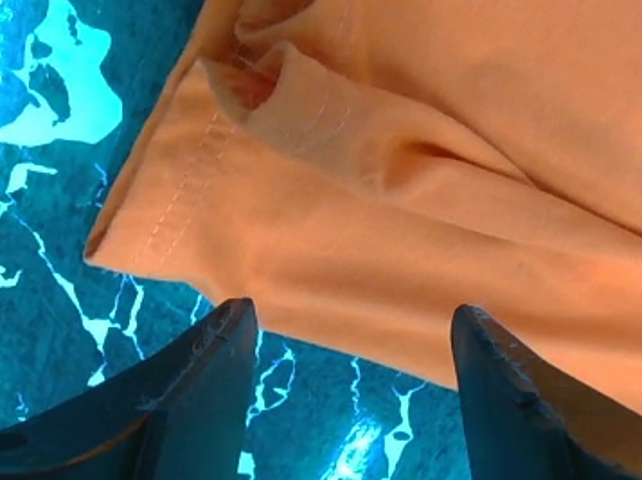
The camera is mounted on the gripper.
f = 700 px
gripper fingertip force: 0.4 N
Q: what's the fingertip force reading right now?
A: 0.4 N
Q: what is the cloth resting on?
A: It's resting on a dark teal surface with a marble-like pattern.
Q: distance from camera to the shirt at 594,62 (millimetres)? Format: JSON
A: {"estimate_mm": 189}
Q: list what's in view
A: orange fabric, marbled surface, two dark gripper fingers
Q: Tell me how far into the scene pixel 101,35 sits, measured from the camera. Report lengths in millimetres. Format: JSON
A: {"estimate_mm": 170}
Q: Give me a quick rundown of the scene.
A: A piece of orange cloth with stitched hems lies folded and wrinkled on a dark teal surface with pale, marble-like veins. Two dark gripper fingers reach in from the bottom of the frame, and bright light reflects off the surface in places.
